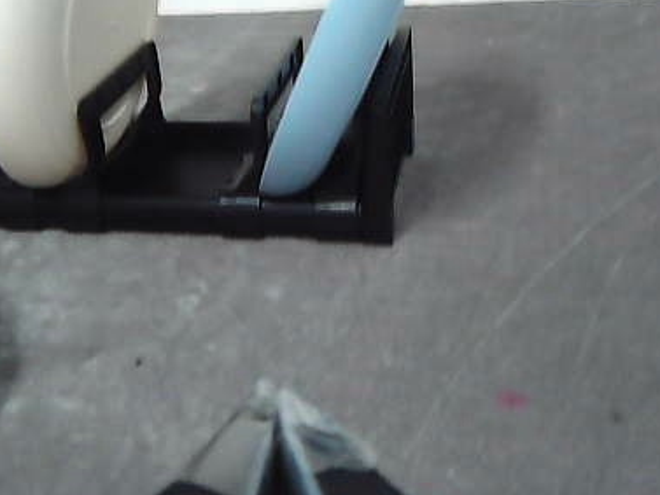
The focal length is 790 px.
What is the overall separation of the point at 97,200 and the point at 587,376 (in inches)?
10.70

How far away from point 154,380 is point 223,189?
0.129 meters

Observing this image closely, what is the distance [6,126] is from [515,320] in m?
0.261

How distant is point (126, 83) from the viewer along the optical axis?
1.519 feet

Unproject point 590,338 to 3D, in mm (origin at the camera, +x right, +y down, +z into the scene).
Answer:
(109, 38, 340)

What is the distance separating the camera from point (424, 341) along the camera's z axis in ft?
1.133

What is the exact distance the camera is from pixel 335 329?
0.356 m

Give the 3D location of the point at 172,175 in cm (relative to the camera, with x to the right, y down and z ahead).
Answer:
(-9.8, -4.5, 48.4)

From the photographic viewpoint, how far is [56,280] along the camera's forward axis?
0.408 meters

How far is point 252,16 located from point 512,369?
544 millimetres

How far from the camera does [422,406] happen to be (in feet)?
1.029

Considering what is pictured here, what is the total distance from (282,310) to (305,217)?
6.3 centimetres

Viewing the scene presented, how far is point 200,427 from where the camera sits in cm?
31.1

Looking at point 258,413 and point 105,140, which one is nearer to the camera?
point 258,413

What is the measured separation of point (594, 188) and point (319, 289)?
6.69 inches

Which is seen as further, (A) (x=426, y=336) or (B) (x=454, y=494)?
(A) (x=426, y=336)

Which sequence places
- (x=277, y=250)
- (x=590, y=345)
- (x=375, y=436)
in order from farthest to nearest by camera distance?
(x=277, y=250)
(x=590, y=345)
(x=375, y=436)

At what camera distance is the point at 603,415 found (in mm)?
304

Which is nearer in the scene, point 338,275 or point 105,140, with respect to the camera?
point 338,275

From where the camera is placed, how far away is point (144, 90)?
1.658 ft

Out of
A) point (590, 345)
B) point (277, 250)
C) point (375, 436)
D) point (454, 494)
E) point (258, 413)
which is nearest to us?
point (258, 413)

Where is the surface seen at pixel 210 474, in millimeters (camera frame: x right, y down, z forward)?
(-15, 28, 97)

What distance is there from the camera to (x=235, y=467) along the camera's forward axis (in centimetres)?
10.0
